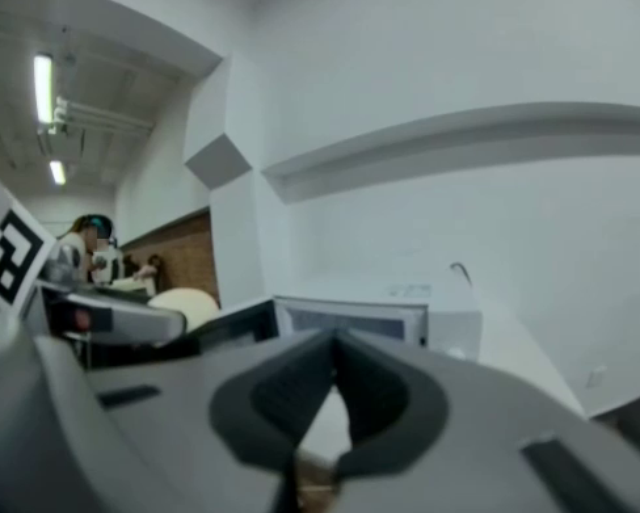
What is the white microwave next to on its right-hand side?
The microwave is next to a white wall.
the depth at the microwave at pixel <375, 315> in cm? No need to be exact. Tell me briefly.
Roughly 34cm.
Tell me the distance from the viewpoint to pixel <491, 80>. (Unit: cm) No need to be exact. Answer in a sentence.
I'd estimate 34cm.
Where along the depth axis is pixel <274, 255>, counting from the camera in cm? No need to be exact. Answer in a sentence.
It's about 93cm away.
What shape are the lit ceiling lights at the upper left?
They are long, narrow rectangular strips.
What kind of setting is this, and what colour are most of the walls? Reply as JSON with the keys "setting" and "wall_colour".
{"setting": "indoor room", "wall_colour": "white"}
